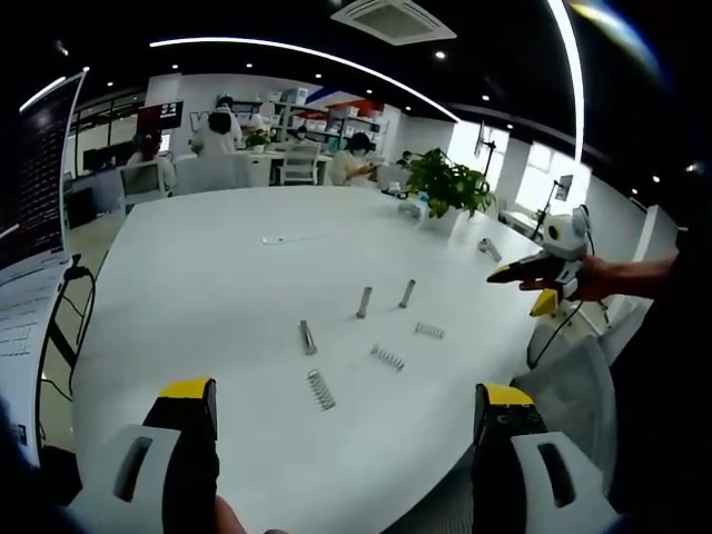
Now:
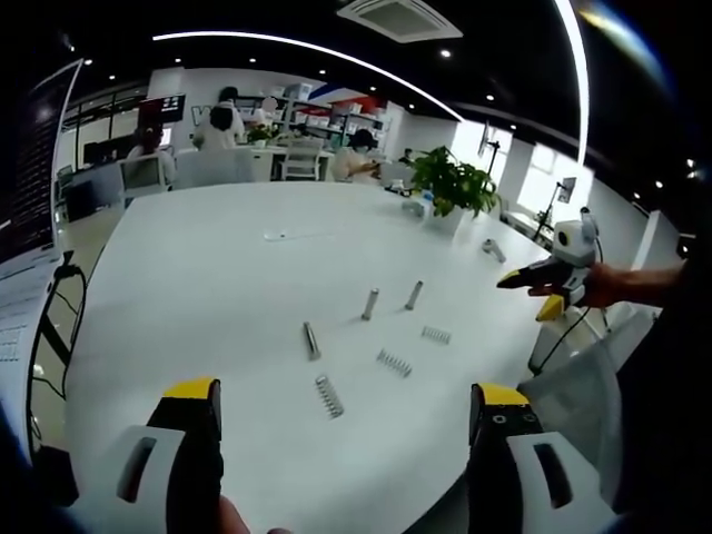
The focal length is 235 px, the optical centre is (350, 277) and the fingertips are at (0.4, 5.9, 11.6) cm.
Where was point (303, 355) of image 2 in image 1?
[299, 350]
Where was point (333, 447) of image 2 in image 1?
[327, 444]
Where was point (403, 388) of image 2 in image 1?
[396, 383]
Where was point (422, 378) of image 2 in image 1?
[415, 373]
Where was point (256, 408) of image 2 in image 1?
[252, 403]
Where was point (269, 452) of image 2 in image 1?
[264, 444]
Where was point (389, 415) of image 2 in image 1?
[382, 408]
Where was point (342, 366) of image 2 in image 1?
[336, 361]
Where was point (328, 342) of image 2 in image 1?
[324, 339]
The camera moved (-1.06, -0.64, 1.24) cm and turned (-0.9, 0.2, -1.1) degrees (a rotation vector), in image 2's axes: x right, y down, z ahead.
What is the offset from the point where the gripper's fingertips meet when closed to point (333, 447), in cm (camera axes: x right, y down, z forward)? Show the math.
Match in image 1: (327, 444)
Lens distortion: too large to triangulate
Depth by eye ≈ 19.9 cm
Right of the camera ≈ -1.8 cm
Down from the camera ≈ 17.9 cm
Offset = (right, down, depth) - fingertips = (-1.8, 17.9, 19.9) - (0.4, 5.9, 11.6) = (-2.2, 12.0, 8.3) cm
Is that point where the fingertips would close? no
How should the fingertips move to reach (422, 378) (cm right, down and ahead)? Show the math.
Match in image 1: (415, 373)
Lens distortion: too large to triangulate
Depth by eye ≈ 29.8 cm
Right of the camera ≈ 10.1 cm
Down from the camera ≈ 14.3 cm
Offset = (right, down, depth) - fingertips = (10.1, 14.3, 29.8) - (0.4, 5.9, 11.6) = (9.7, 8.4, 18.2) cm
Is that point where the fingertips would close? no
